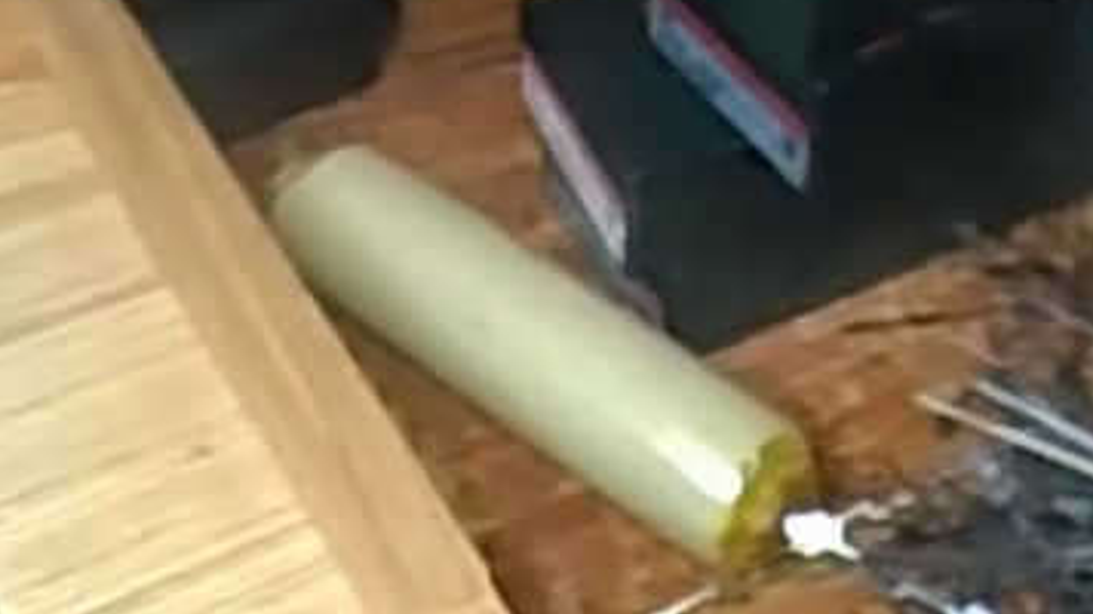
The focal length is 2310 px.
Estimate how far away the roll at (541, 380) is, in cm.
46.0
